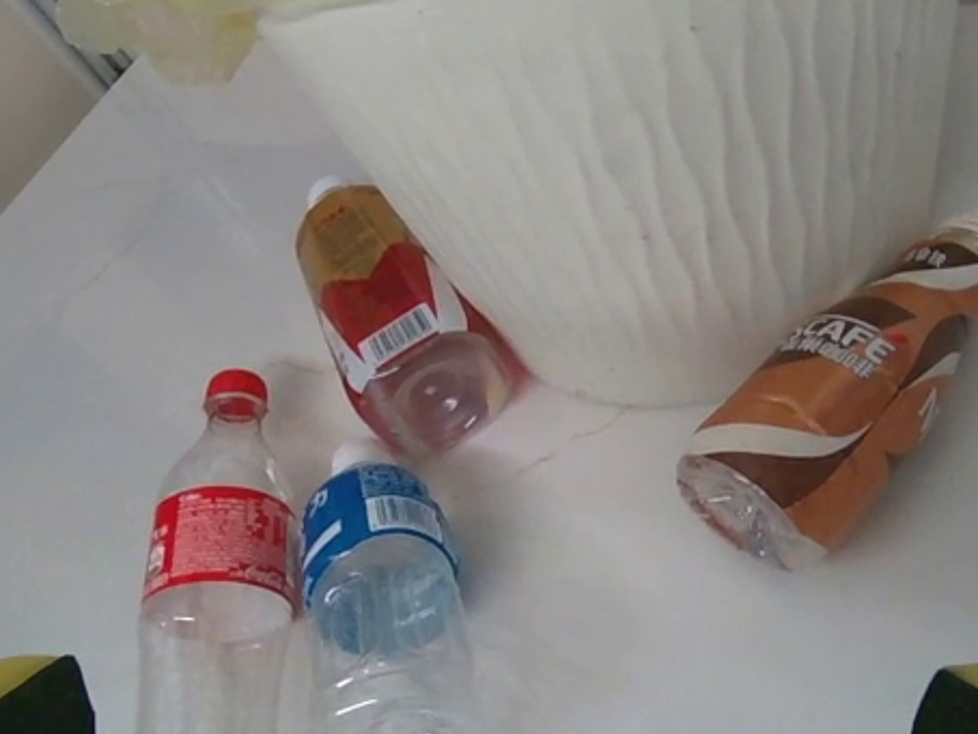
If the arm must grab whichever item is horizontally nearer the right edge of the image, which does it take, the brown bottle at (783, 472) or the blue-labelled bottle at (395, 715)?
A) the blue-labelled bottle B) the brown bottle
B
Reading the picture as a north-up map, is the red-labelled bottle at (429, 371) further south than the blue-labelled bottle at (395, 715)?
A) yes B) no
B
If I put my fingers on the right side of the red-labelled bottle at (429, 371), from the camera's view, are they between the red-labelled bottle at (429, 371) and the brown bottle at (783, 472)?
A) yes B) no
A
